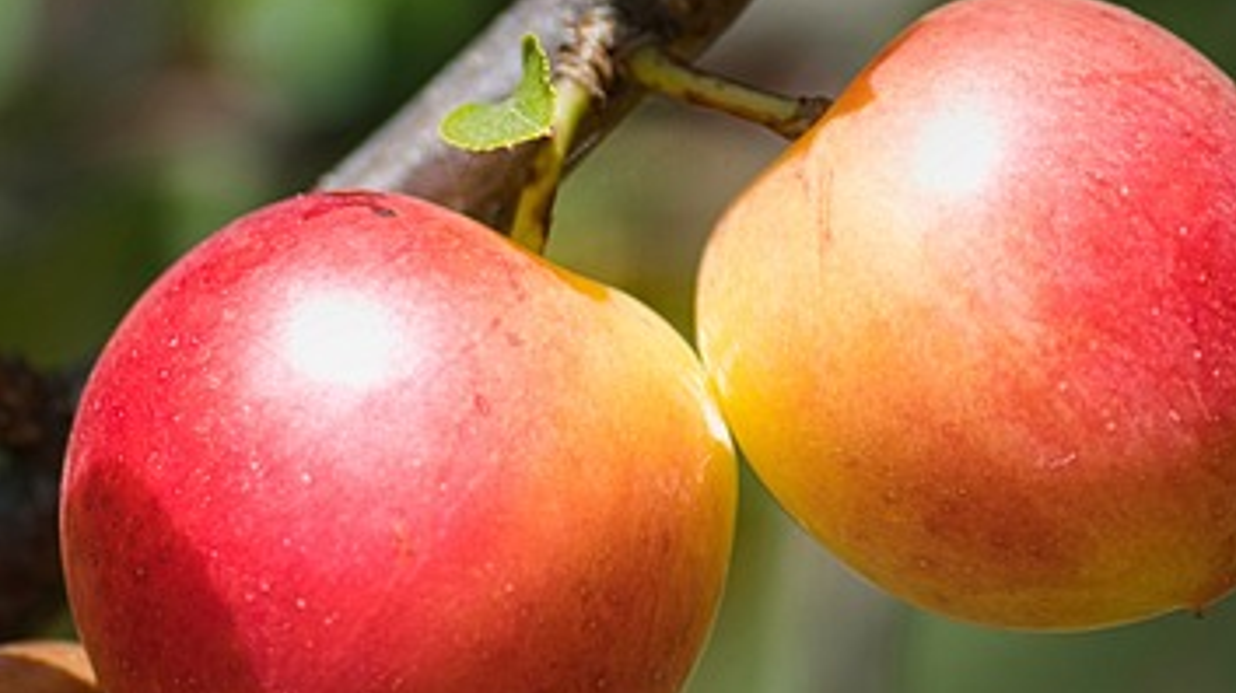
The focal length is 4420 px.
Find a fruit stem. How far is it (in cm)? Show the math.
Pixel: (723, 92)
Opposite edges: (625, 61), (814, 120)
Span in the image = √((814 - 625)² + (120 - 61)²) = 198 px
True span ≈ 1.1 cm
Distance from the camera = focal length × true span / span in the image = 4420 × 1.1 / 198 = 24.6 cm
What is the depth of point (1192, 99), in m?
0.236
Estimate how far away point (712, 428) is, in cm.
23.9
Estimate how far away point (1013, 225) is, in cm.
23.0
